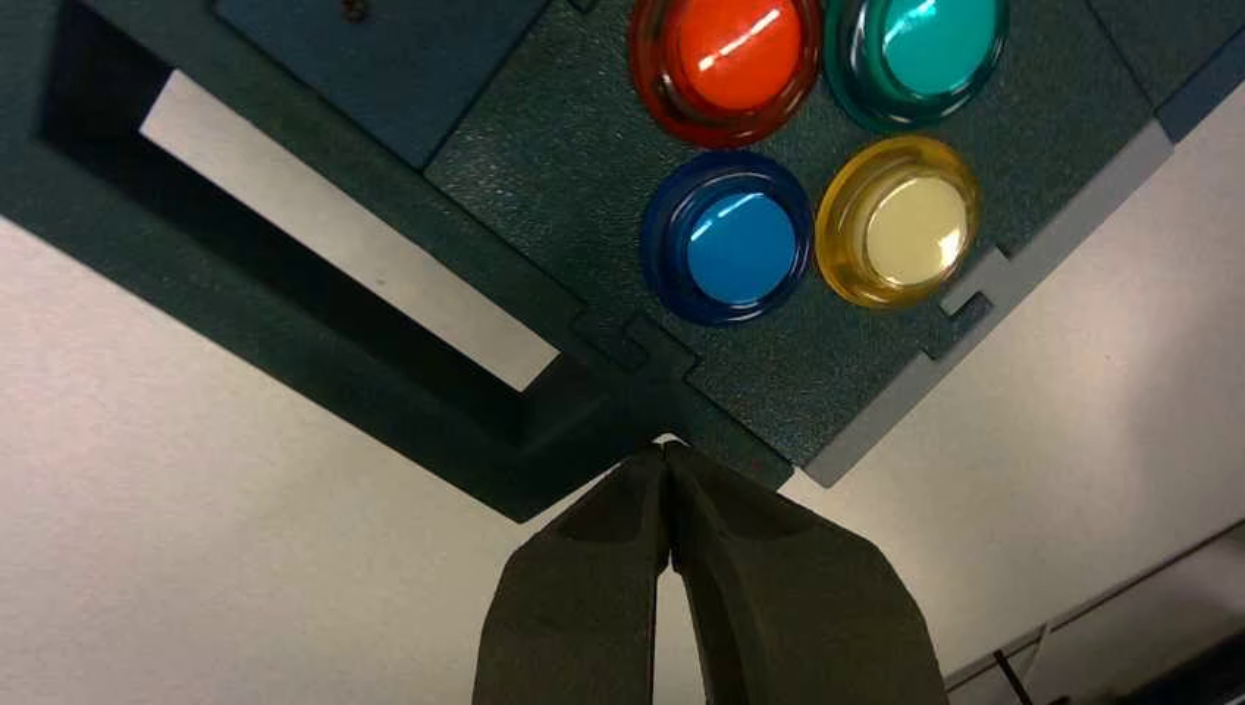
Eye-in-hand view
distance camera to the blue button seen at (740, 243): 0.112 m.
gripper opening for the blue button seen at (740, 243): 0.020 m.
